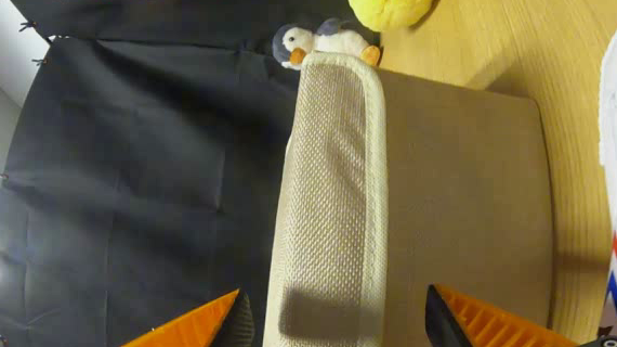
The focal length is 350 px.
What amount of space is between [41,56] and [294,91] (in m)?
1.147

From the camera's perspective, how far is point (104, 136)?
1111 millimetres

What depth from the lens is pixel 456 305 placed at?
122 mm

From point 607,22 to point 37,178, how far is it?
1.513 meters

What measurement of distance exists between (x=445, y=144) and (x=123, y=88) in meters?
1.271

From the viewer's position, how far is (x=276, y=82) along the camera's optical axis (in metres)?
1.166

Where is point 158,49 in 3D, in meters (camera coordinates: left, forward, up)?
(0.562, 1.154, 0.510)

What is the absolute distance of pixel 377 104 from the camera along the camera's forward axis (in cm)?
16.3

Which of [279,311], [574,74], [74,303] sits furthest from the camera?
[74,303]

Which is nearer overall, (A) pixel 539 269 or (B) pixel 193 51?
(A) pixel 539 269

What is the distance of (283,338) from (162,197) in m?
1.058

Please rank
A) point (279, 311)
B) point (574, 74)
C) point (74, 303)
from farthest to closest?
point (74, 303), point (574, 74), point (279, 311)

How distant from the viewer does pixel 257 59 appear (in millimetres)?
1158

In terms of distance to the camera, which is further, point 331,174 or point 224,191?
point 224,191

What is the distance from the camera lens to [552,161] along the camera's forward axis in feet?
0.645

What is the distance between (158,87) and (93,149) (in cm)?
34.7

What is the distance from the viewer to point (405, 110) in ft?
0.586

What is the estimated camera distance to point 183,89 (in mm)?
1167

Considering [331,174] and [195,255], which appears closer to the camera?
[331,174]

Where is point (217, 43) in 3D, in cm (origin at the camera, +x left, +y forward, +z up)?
(32.8, 113.8, 51.1)

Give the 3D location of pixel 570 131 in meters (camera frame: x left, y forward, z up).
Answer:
(-0.165, 0.179, 0.027)

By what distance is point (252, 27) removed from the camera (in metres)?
1.019

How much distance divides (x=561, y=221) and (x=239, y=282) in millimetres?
1024
